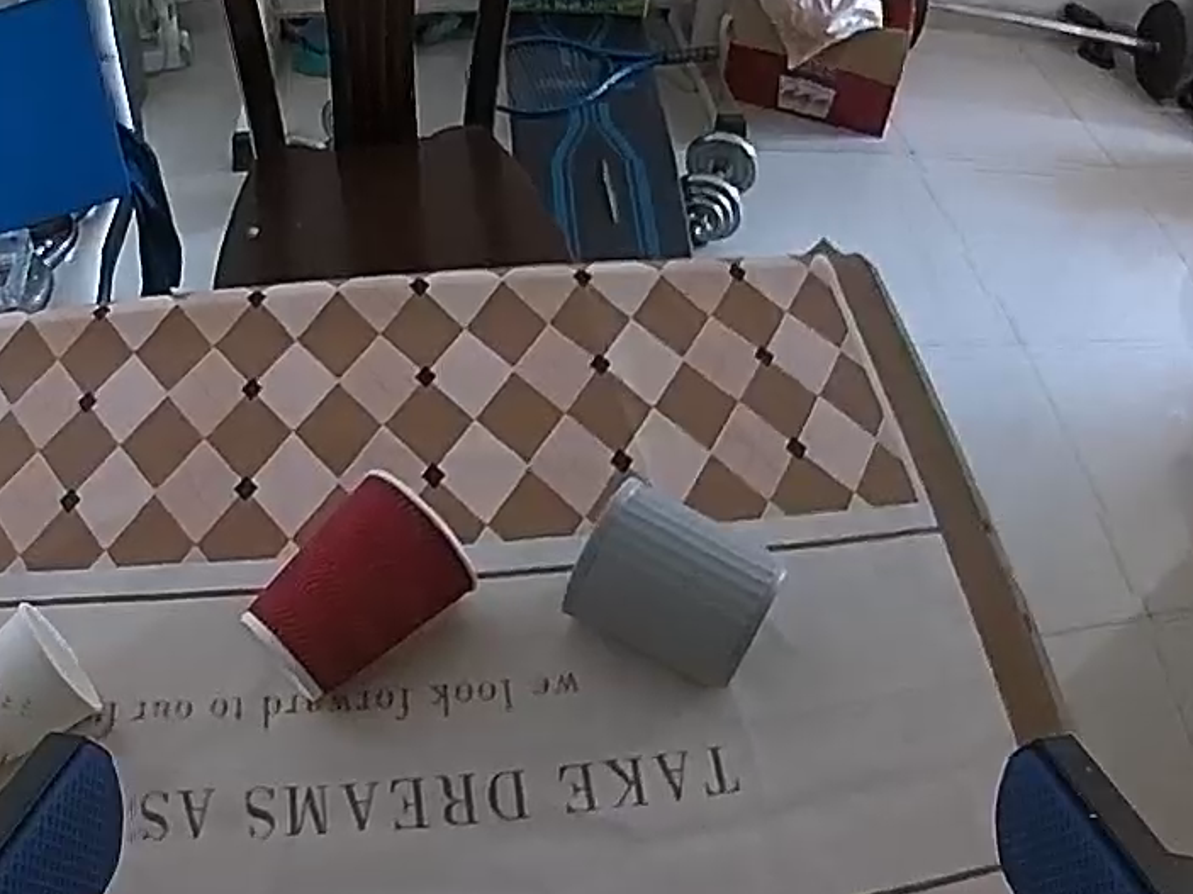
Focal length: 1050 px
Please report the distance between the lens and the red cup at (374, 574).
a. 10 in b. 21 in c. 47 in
b

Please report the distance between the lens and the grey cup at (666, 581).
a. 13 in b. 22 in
b

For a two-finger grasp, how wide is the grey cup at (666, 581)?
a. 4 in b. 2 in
a

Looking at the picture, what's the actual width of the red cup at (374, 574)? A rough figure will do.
3 in

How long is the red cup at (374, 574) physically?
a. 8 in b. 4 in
b

